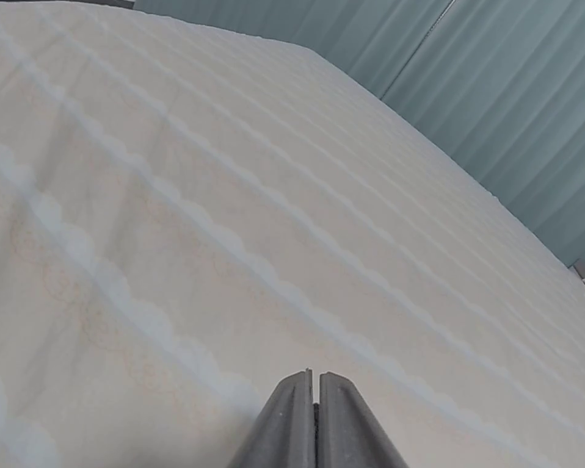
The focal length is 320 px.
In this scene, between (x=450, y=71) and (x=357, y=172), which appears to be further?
(x=450, y=71)

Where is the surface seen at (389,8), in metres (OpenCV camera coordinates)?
(0.411, -0.985, 1.149)

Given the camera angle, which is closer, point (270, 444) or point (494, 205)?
point (270, 444)

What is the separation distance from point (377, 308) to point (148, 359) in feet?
0.56

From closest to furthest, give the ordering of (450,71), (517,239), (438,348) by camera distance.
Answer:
(438,348) → (517,239) → (450,71)

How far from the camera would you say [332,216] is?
301mm

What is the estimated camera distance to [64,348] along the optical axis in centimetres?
11.7

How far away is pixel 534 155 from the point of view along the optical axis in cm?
115.5

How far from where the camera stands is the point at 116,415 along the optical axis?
0.366 feet

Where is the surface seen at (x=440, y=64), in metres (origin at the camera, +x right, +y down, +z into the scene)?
(0.630, -0.732, 1.168)

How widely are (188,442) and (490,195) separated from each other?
3.771 feet

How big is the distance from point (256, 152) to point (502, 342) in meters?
0.34

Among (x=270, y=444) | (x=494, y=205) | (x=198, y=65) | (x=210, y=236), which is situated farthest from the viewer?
(x=494, y=205)

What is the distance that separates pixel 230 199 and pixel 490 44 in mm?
1411

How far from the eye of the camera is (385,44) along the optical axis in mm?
1224

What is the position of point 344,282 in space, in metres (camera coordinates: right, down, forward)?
(0.040, 0.038, 0.243)

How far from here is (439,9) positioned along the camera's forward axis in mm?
1066

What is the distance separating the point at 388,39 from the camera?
1.21 m

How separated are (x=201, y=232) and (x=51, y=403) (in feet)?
0.42

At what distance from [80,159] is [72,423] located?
15.9 cm

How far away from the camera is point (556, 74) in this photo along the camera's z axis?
97.3 centimetres

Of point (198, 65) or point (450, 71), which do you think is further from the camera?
point (450, 71)

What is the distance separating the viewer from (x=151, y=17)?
1.518 ft
